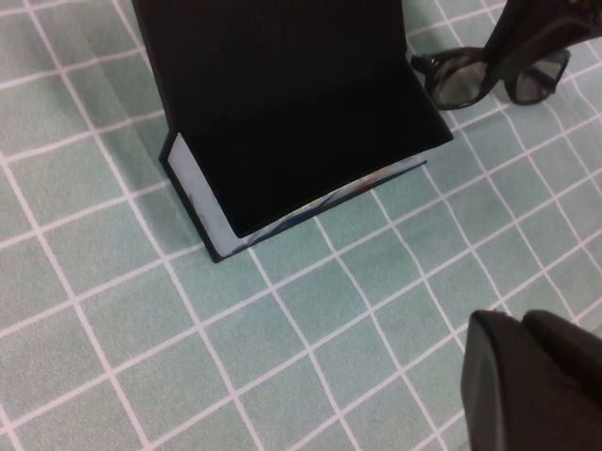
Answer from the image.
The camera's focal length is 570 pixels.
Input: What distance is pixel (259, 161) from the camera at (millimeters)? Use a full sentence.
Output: From the viewpoint of this photo, pixel (259, 161) is 295 mm away.
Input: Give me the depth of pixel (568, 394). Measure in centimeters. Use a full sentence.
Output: From the lens, pixel (568, 394) is about 8.1 cm away.
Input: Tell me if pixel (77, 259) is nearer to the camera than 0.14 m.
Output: Nope
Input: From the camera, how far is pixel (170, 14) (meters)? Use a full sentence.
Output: The range from the camera to pixel (170, 14) is 0.255 m.
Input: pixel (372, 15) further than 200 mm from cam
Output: Yep
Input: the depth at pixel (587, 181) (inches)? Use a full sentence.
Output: The camera is separated from pixel (587, 181) by 17.2 in.
